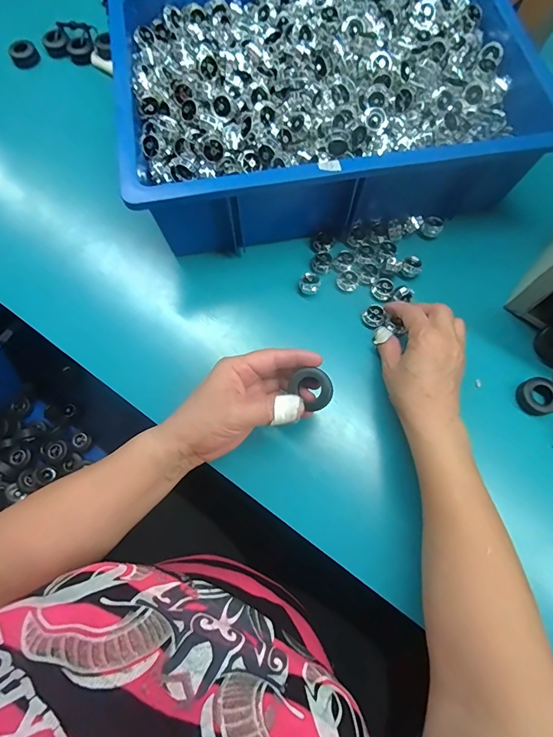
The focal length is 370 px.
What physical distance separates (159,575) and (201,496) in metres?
0.313

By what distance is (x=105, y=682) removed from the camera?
0.199m

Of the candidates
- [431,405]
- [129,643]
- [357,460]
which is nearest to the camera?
[129,643]

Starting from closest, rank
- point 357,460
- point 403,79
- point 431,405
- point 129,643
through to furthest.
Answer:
point 129,643 < point 431,405 < point 357,460 < point 403,79

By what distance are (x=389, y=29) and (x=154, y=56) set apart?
28.5cm

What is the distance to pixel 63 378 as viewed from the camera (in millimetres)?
678

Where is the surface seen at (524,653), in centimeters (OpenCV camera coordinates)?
(15.1, 17.4, 22.8)

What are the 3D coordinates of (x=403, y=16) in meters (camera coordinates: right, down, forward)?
(0.150, -0.416, 0.441)

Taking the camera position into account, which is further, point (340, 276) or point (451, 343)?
point (340, 276)

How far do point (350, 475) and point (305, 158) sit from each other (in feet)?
1.018

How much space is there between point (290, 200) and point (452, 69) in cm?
26.5

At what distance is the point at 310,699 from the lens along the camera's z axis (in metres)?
0.230

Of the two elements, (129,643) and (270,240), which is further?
(270,240)

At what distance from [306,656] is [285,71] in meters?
0.563

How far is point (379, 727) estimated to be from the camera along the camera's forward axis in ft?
1.335

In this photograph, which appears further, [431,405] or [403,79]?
[403,79]

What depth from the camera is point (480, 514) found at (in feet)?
0.946

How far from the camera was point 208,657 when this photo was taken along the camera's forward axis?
245 mm

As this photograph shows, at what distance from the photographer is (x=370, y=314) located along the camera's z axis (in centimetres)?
41.4

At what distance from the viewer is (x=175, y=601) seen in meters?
0.278

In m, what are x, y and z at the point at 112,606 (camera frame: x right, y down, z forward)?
(-0.107, 0.155, 0.243)

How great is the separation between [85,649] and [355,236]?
0.450 metres

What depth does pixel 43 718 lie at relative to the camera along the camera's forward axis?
0.173 m
